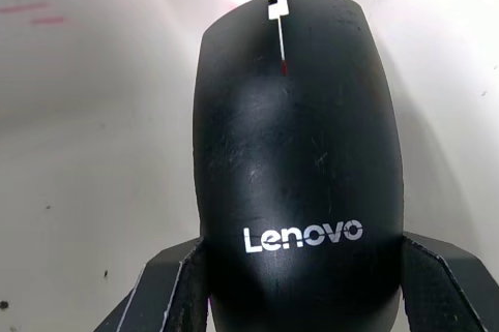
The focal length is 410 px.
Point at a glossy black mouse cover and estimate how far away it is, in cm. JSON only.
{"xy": [297, 160], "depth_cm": 9.0}
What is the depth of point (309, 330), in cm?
8.8
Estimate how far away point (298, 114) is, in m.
0.092
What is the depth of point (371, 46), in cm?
11.1
